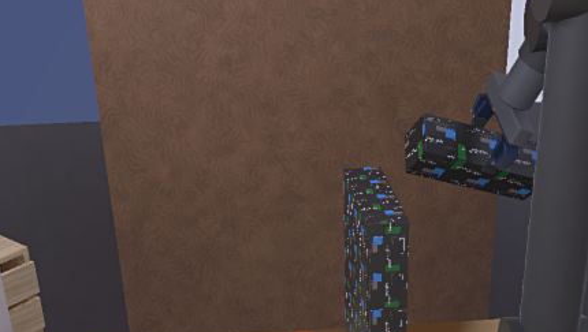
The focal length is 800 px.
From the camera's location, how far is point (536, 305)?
2.799ft

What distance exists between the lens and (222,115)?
1475mm

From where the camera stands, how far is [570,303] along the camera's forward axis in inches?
33.14

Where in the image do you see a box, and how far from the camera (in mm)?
[376,283], 1023 mm

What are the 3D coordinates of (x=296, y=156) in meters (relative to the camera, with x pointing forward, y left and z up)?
(1.509, -0.004, 0.017)

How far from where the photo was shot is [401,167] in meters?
1.527

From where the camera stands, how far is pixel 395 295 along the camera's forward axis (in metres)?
1.032

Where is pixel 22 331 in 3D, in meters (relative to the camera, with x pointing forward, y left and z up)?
(2.328, 0.791, -0.484)

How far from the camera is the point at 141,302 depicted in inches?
63.16

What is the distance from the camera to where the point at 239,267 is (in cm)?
158.6

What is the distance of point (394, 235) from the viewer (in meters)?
1.001
